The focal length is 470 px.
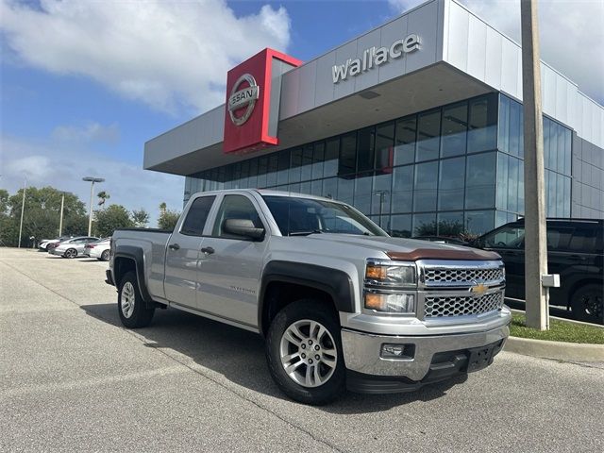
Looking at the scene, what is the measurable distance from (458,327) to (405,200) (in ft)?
48.5

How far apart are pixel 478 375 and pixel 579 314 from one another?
4711 mm

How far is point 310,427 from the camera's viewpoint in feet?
11.3

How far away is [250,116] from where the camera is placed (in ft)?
65.5

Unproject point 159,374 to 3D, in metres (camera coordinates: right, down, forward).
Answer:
(-1.41, 1.46, 4.63)

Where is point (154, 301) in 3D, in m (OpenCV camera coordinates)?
(-2.02, 1.03, 6.41)

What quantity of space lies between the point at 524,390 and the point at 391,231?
1411 centimetres

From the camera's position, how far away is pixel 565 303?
28.3 ft

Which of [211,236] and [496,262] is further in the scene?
[211,236]

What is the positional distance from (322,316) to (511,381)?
2370 mm

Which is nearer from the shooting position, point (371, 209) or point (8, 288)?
point (8, 288)

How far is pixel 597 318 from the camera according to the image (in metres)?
8.31

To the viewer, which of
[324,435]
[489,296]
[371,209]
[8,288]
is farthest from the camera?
[371,209]

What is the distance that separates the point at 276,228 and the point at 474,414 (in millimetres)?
2376

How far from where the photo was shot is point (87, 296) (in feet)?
33.3

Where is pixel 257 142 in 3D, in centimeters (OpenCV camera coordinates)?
(-187, -348, 1952)

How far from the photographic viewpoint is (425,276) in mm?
3592

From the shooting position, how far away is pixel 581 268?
8.42m

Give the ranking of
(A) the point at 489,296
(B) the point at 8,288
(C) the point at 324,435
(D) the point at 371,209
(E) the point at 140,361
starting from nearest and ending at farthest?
(C) the point at 324,435, (A) the point at 489,296, (E) the point at 140,361, (B) the point at 8,288, (D) the point at 371,209

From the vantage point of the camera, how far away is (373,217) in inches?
762

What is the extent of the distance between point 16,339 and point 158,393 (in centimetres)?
301

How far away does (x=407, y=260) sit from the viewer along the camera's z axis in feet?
11.7

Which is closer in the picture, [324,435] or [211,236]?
[324,435]
